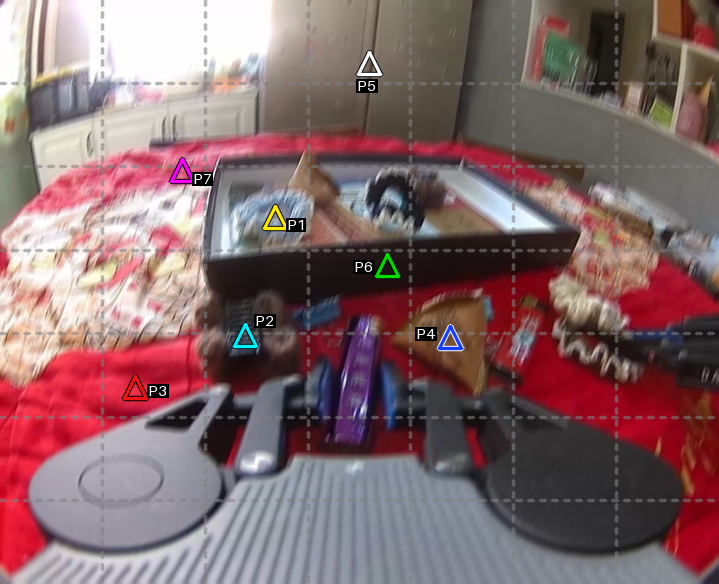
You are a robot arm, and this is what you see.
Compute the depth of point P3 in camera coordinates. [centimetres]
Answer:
14
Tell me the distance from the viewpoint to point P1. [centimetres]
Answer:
27
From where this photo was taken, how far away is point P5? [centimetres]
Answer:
119
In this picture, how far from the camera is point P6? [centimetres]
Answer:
21
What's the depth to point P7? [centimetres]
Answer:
40
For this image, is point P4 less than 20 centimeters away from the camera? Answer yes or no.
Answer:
yes
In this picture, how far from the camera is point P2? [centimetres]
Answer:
15
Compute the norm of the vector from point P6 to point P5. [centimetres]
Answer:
135
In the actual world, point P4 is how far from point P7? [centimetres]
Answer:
42
